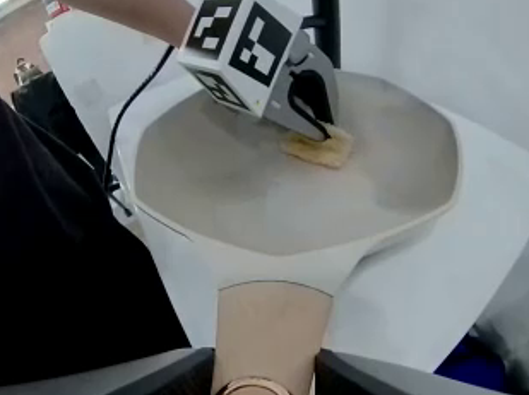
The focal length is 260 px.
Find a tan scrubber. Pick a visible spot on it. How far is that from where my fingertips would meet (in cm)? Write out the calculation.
Where the fingertips would meet: pixel (252, 352), depth ≈ 10.7 cm
Tan scrubber: pixel (332, 153), depth ≈ 30.5 cm
Forward = object depth − fingertip depth = 30.5 − 10.7 = 19.8 cm
Right of the fingertips ≈ 8.7 cm
Down from the fingertips ≈ -14.9 cm
Distance = √(forward² + right² + down²) = √(19.8² + 8.7² + (-14.9)²) = 26.3 cm
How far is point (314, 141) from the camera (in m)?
0.310
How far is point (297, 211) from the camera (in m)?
0.278
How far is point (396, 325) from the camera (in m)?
0.158
